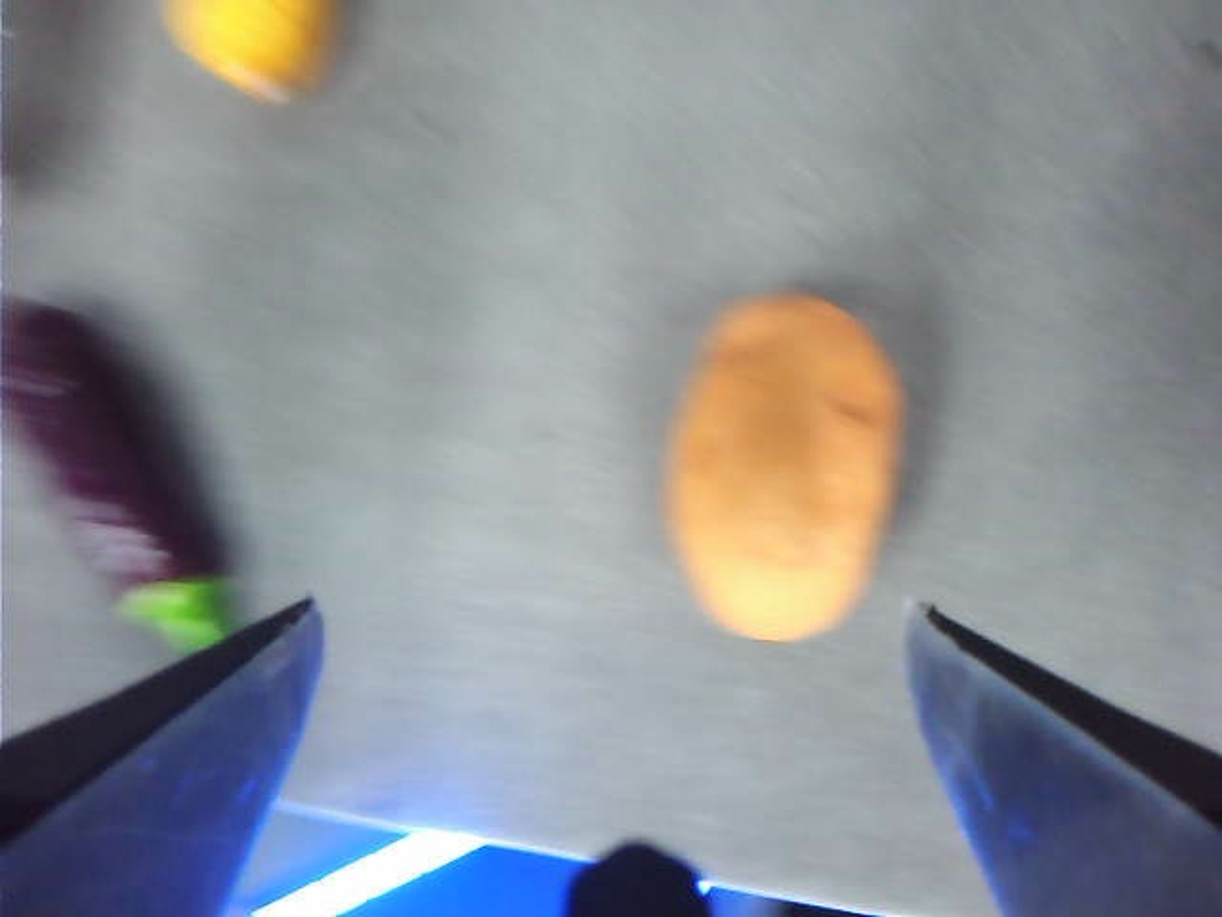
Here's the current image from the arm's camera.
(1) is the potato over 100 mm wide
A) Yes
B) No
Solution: B
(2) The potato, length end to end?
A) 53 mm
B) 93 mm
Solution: B
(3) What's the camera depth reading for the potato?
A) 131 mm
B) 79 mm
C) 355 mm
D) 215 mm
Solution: D
